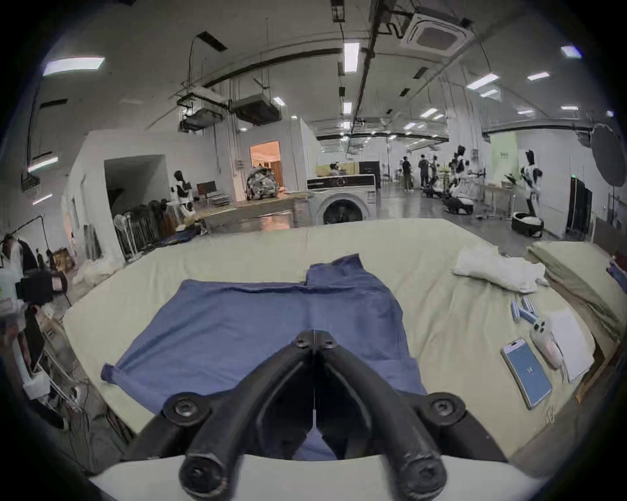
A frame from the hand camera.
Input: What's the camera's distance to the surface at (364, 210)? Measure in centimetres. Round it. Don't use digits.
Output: One hundred fifty-seven centimetres.
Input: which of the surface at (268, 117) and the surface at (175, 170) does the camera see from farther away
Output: The surface at (268, 117).
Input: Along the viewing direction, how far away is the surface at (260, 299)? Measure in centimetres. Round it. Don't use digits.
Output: Forty-eight centimetres.
